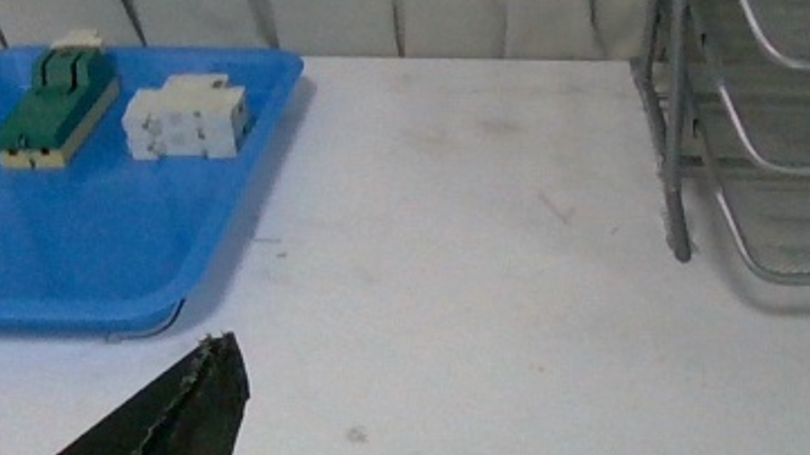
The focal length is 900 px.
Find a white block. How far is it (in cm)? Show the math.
Pixel: (187, 116)
Edge pixels: (124, 117), (248, 117)
Span in pixels = 248 - 124 = 124 px
Actual span ~ 8.0 cm
Distance = focal length * actual span / span in pixels = 900 * 8.0 / 124 = 58.1 cm
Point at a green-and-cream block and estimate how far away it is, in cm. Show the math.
Pixel: (52, 104)
Edge pixels: (29, 91), (89, 134)
Span in pixels = sqrt((89 - 29)**2 + (134 - 91)**2) = 74 px
Actual span ~ 5.3 cm
Distance = focal length * actual span / span in pixels = 900 * 5.3 / 74 = 64.5 cm
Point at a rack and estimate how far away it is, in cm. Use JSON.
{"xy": [694, 57], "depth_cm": 55.0}
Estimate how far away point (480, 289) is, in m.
0.51
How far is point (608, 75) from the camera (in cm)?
75.6
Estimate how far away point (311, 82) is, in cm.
72.5
